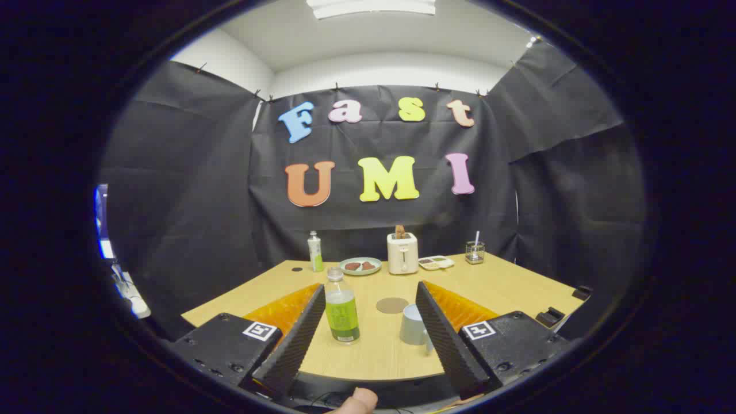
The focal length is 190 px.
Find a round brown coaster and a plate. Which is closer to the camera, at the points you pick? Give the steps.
Round brown coaster: pixel (389, 305), depth ≈ 45.8 cm
Plate: pixel (371, 260), depth ≈ 90.6 cm
Depths: 45.8 < 90.6
Closer to the camera: round brown coaster
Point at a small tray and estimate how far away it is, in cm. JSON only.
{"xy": [433, 262], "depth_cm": 80.0}
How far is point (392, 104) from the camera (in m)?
1.08
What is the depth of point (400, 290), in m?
0.56
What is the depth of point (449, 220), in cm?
103.2
